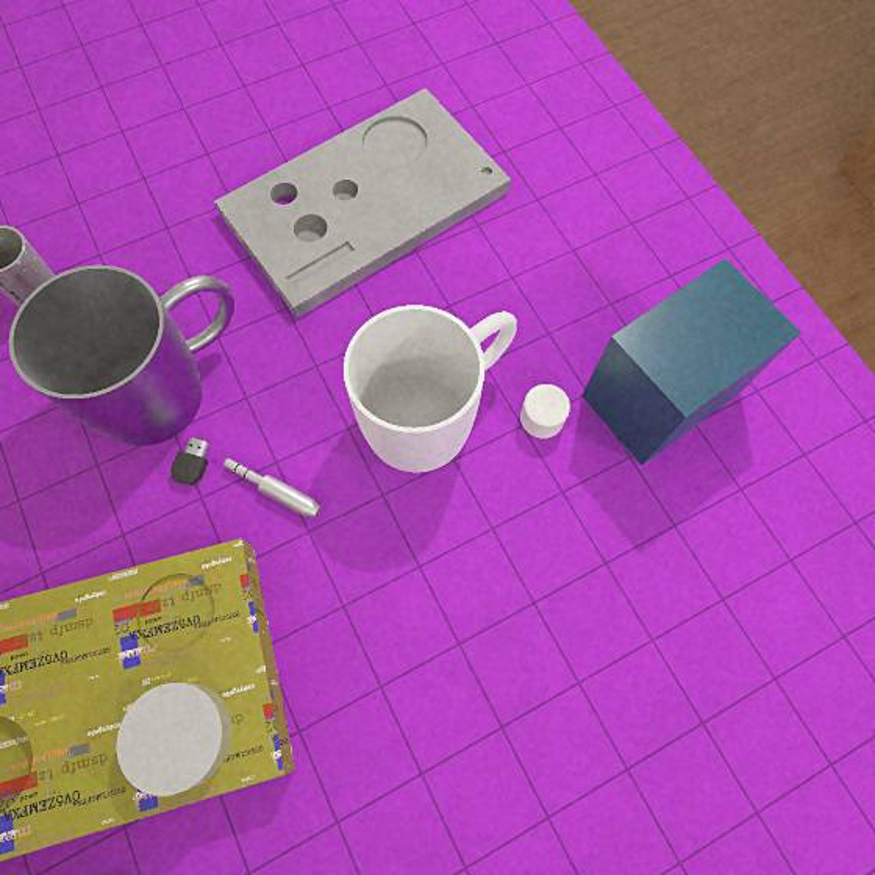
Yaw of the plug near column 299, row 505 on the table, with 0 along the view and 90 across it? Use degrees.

63°

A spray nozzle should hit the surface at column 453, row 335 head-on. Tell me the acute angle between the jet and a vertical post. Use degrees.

89°

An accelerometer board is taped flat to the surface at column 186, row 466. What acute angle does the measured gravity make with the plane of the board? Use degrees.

88°

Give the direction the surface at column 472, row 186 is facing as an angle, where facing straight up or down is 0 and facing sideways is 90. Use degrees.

0°

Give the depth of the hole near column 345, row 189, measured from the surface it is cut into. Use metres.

0.01 m

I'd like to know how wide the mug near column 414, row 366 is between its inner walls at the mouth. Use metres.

0.07 m

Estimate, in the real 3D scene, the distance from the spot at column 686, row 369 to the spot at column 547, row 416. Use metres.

0.09 m

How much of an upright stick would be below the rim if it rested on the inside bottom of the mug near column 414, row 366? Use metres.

0.08 m

